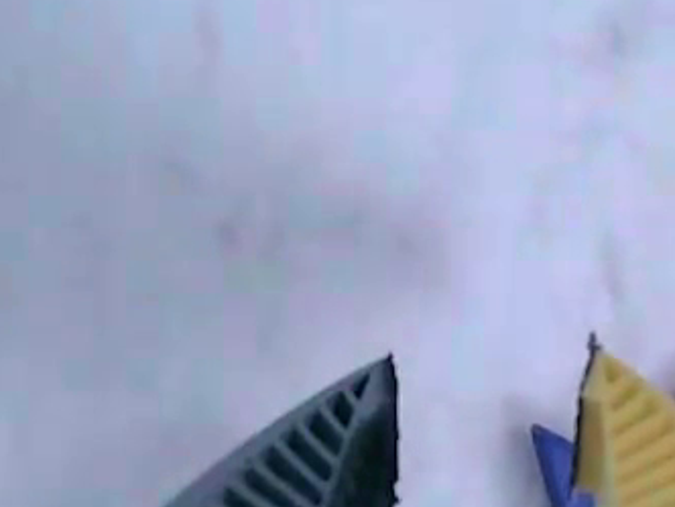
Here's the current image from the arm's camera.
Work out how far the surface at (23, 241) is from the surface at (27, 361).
Close to 1.9 cm.

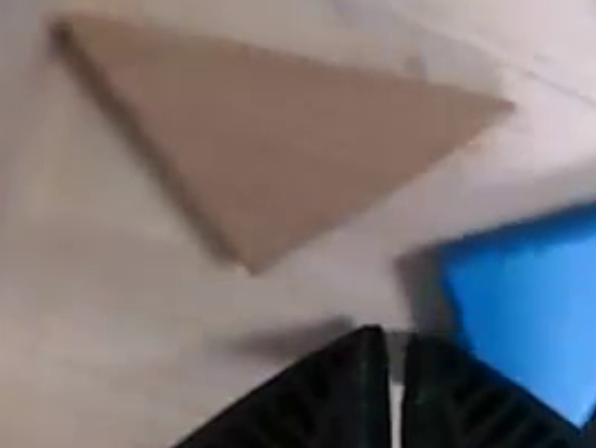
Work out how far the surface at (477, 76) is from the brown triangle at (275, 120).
Close to 2.3 cm.

